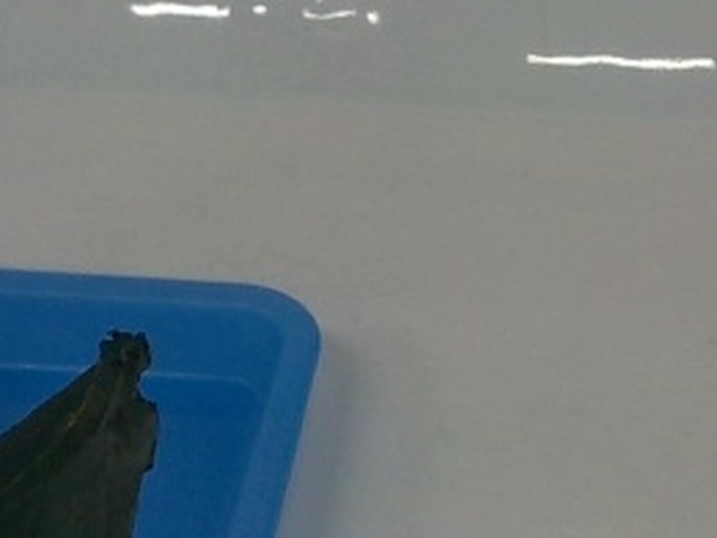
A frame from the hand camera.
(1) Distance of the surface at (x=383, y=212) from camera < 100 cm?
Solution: yes
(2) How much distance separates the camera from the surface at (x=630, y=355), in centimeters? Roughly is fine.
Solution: 45
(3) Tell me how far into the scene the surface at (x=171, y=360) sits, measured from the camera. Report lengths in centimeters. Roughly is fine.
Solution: 44
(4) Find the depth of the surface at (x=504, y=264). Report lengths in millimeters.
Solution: 498
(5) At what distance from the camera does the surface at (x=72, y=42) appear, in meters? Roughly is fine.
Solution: 0.65
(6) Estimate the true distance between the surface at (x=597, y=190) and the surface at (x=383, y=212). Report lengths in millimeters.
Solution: 109
